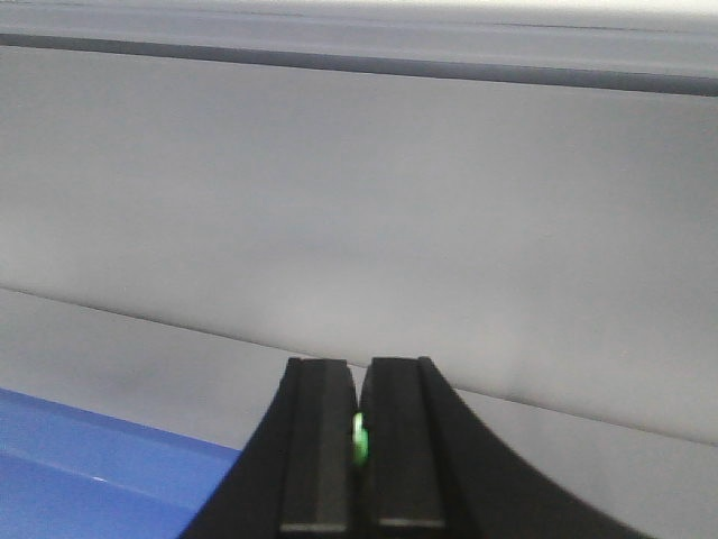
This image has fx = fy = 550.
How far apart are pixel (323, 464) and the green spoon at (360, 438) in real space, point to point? 0.011 m or so.
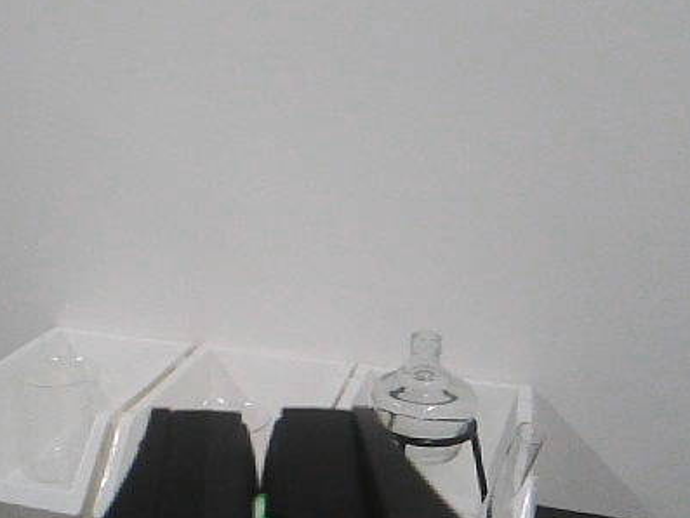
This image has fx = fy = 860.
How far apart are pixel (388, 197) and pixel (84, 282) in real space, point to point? 0.324 m or so.
